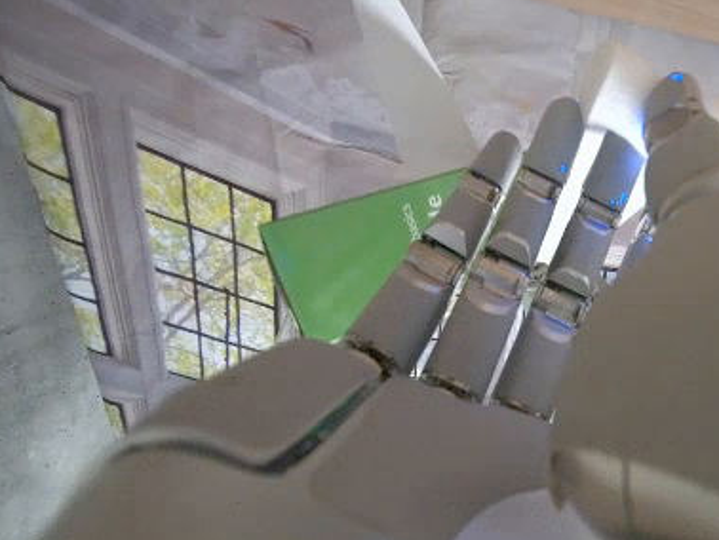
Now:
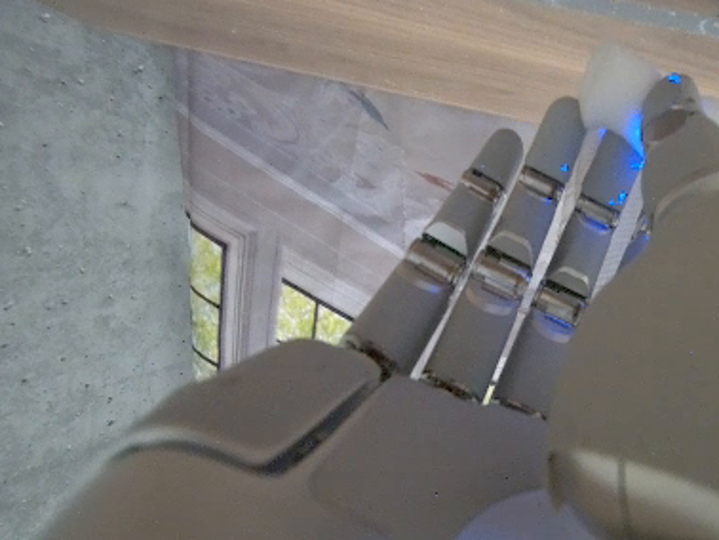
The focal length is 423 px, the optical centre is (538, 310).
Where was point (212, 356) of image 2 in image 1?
[74, 235]
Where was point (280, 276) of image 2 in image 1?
[134, 141]
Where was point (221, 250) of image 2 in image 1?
[55, 115]
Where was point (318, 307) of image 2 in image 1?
[184, 171]
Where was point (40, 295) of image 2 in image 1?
out of view
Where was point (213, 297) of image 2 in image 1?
[59, 170]
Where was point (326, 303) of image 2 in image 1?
[192, 166]
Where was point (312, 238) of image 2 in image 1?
[162, 96]
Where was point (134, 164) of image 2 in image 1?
out of view
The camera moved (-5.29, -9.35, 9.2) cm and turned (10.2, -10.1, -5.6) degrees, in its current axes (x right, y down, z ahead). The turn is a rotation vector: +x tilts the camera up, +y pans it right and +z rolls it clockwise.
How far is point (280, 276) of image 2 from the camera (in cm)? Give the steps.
Match in image 1: (134, 141)
Lens distortion: small, but non-square pixels can throw off triangulation
Depth by eye ≈ 53.6 cm
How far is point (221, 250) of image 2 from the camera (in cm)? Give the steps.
Match in image 1: (55, 115)
Lens distortion: small, but non-square pixels can throw off triangulation
Depth by eye ≈ 54.3 cm
